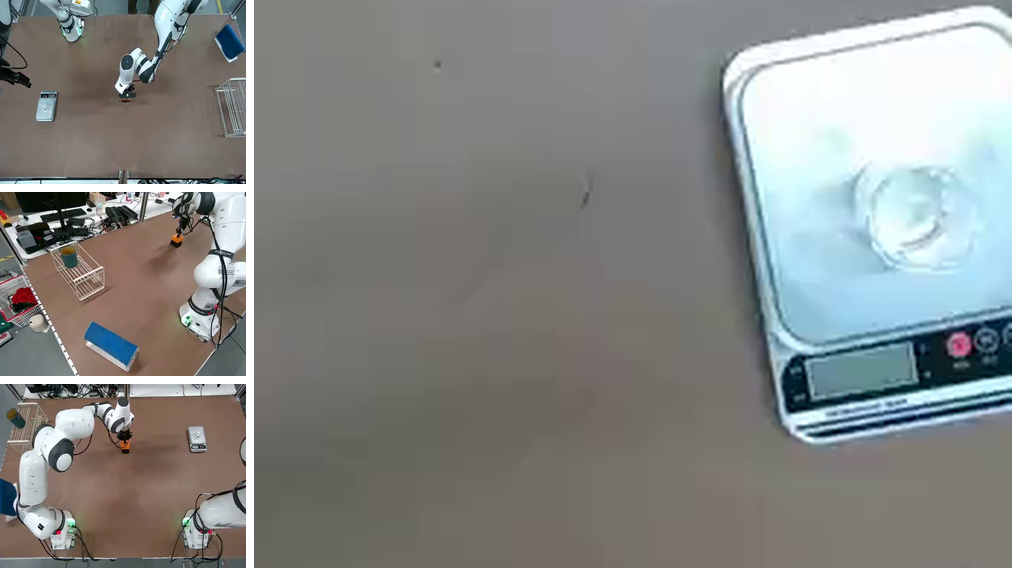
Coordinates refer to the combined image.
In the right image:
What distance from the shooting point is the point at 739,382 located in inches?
23.39

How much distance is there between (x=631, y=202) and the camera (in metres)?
0.577

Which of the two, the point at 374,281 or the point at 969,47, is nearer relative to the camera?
the point at 969,47

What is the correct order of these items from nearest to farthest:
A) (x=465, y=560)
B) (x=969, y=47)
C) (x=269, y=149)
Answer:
(x=969, y=47) → (x=269, y=149) → (x=465, y=560)

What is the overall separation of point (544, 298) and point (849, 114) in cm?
18.1

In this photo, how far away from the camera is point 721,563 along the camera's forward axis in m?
0.613

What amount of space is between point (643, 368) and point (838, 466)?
11.6 centimetres

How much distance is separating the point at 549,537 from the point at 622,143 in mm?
213

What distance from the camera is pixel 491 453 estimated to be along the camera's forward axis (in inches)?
23.75

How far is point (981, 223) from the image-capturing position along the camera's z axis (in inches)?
21.54

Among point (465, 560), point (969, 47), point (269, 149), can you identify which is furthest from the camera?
point (465, 560)

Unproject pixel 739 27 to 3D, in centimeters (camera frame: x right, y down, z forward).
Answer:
(5.3, -12.9, 55.9)

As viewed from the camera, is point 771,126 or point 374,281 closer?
point 771,126

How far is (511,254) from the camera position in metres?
0.583

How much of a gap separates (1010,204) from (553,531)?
0.952ft

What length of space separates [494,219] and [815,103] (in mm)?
173

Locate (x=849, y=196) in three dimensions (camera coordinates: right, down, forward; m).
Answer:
(0.106, -0.043, 0.547)

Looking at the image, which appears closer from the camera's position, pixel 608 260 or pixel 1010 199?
pixel 1010 199

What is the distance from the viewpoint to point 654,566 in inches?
24.17

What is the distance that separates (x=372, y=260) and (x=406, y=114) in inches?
3.05

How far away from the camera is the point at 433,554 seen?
615mm

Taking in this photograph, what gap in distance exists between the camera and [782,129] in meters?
0.541

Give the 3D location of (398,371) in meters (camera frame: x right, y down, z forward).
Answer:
(-0.122, 0.045, 0.596)
